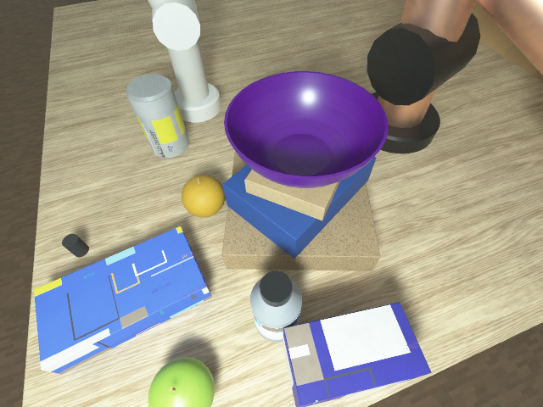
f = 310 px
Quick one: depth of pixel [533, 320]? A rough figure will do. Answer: Approx. 37 centimetres
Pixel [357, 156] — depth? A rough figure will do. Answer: Approx. 34 centimetres
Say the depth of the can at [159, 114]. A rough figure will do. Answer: Approx. 46 centimetres
